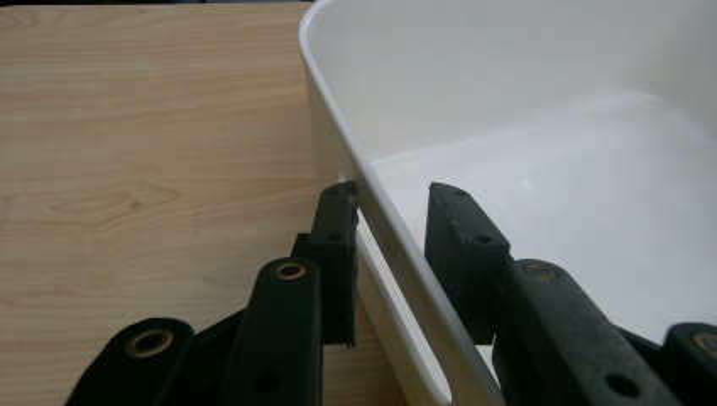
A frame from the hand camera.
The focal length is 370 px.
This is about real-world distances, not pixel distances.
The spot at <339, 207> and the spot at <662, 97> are twenty-eight centimetres apart.
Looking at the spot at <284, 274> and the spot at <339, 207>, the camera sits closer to the spot at <284, 274>.
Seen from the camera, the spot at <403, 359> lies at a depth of eleven centimetres.
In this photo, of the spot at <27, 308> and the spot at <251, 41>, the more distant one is the spot at <251, 41>.
